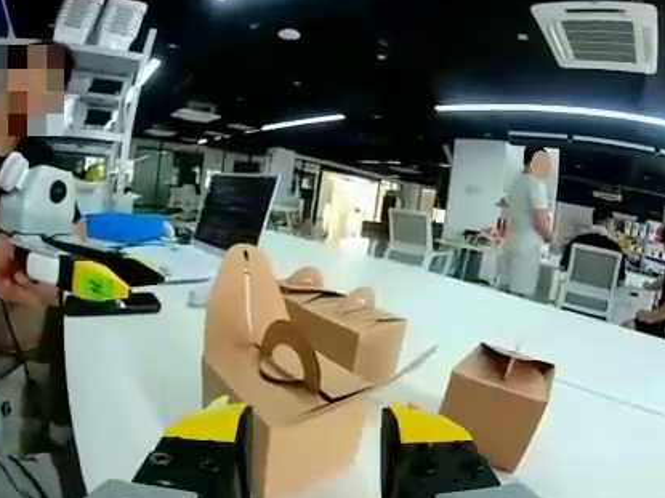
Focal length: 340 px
The segment joining pixel x=231, y=162 and the laptop seen at x=229, y=213 has a length of 5.12 m.
Between the laptop seen at x=229, y=213 and pixel x=137, y=229, the nearer to the camera turns out to be the laptop seen at x=229, y=213.
From where the picture was taken, pixel x=337, y=367 is about 0.26 m away.
The depth at pixel x=257, y=58 is 3.48 m.
The image puts pixel x=189, y=144 at a depth of 5.41 m.
The camera sees pixel x=148, y=101 at a depth of 4.68 m.
